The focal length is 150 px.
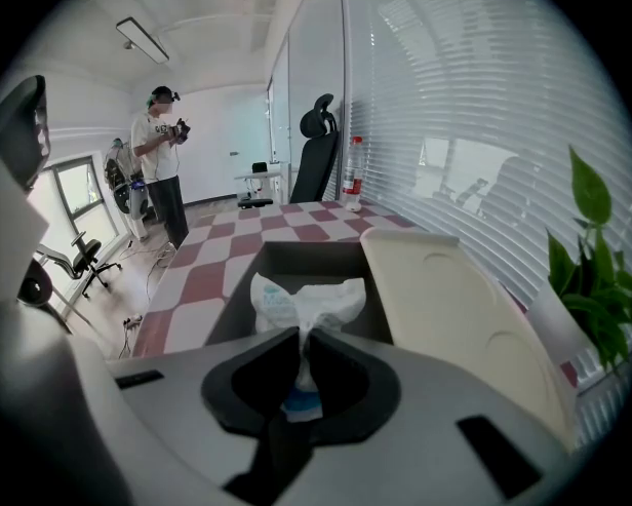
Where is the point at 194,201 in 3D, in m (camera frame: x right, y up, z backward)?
(-2.818, 1.207, -2.933)

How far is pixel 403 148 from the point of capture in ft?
1.347

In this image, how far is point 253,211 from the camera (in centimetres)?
46.1

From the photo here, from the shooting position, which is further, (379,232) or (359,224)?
(359,224)

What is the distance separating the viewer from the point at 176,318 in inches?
5.78

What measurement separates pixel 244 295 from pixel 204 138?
398.3 cm

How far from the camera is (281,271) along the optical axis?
21.9cm

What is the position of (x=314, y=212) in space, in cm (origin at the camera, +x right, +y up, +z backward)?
(-0.4, 12.1, -45.9)

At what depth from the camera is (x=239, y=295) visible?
13.3cm

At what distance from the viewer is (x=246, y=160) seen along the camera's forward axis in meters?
2.987

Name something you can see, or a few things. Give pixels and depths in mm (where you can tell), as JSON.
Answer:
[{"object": "black box", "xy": [295, 259], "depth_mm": 208}, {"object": "crumpled white bag", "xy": [309, 296]}]

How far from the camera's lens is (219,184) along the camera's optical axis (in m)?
3.010

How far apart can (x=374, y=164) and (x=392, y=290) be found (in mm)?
603

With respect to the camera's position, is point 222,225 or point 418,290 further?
point 222,225

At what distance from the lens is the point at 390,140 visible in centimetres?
44.4

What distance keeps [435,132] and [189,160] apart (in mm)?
4051

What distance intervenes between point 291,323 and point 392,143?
2.021ft

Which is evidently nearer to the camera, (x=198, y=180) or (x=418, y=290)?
(x=418, y=290)
